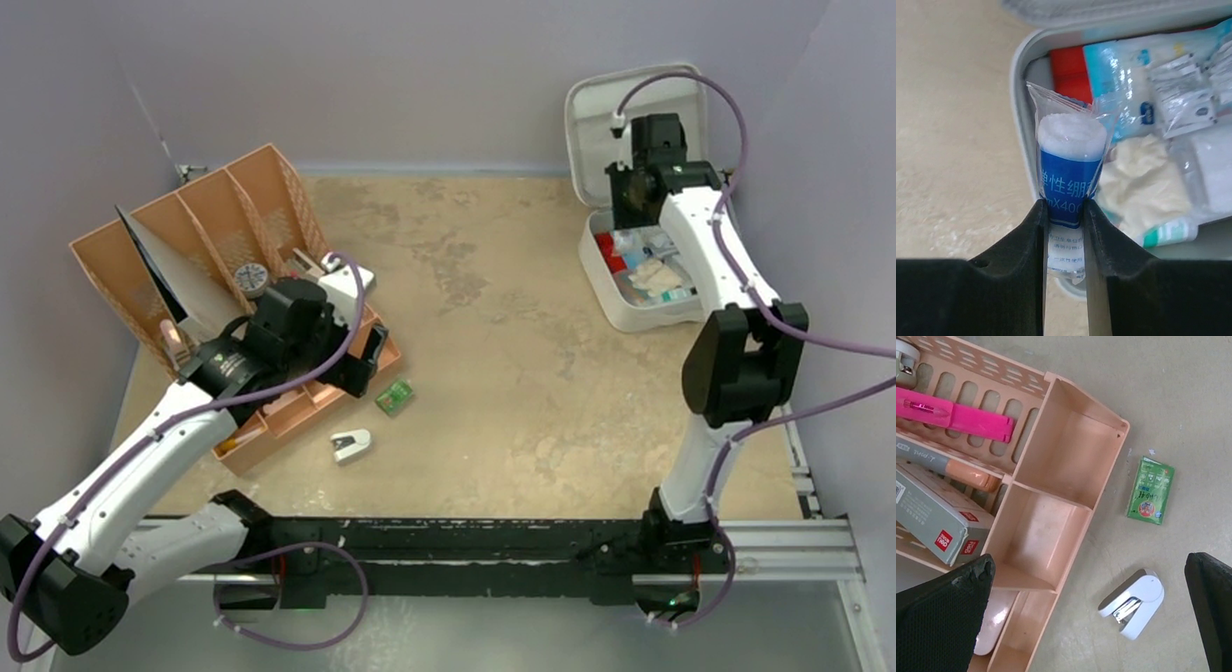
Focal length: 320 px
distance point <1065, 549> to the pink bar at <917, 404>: 185 millimetres
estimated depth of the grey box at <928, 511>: 260 millimetres
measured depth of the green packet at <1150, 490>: 289 millimetres
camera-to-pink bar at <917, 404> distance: 305 millimetres
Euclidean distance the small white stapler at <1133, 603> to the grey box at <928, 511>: 191 millimetres
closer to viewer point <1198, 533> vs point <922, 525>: Point <922, 525>
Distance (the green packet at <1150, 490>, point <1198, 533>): 69 millimetres
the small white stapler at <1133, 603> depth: 290 millimetres
